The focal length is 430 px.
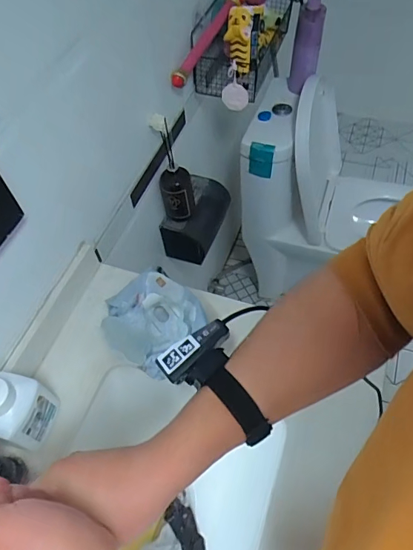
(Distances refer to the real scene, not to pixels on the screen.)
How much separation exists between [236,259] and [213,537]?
4.859 ft

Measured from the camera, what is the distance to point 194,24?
1.05 m

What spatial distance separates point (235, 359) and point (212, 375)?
2.5cm

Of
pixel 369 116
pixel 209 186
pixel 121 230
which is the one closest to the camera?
pixel 209 186

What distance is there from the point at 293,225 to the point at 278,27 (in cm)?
59.8

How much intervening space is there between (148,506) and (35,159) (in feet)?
4.03

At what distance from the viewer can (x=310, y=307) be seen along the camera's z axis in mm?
352

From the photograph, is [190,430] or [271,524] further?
[271,524]

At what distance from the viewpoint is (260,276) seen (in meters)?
1.73

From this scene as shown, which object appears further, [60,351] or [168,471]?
[60,351]

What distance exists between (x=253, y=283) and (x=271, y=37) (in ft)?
3.42

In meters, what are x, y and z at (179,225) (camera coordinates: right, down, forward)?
(-0.070, -0.128, 1.128)

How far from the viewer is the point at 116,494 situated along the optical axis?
342 millimetres

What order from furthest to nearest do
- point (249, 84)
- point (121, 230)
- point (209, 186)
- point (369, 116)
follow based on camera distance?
1. point (369, 116)
2. point (121, 230)
3. point (209, 186)
4. point (249, 84)

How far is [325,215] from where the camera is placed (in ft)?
5.22

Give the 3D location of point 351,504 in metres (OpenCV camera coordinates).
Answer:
(0.115, 0.182, 0.336)

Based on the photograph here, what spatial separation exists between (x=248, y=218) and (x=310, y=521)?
1049 mm

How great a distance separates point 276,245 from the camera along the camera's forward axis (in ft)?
5.11

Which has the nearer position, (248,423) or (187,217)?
(248,423)

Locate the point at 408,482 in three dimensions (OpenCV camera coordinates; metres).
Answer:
(0.130, 0.133, 0.273)

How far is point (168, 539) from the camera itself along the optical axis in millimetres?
699

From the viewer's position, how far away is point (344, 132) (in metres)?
2.53

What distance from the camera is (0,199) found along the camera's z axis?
543 mm
